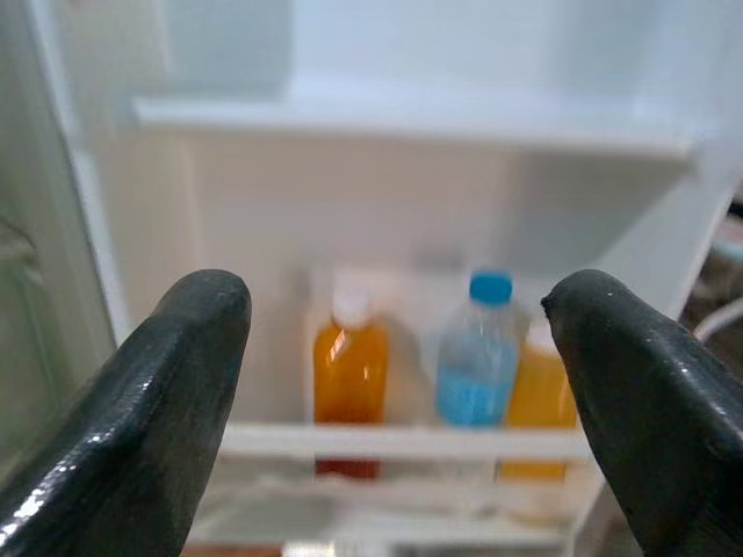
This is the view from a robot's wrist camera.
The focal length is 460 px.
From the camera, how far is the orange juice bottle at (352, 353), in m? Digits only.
0.337

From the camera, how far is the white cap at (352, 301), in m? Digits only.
0.330

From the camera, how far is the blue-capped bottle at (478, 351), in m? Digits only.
0.330

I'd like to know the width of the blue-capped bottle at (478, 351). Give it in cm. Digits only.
5.9

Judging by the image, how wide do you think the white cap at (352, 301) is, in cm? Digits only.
2.7

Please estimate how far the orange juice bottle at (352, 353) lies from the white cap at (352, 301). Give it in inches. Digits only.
1.5

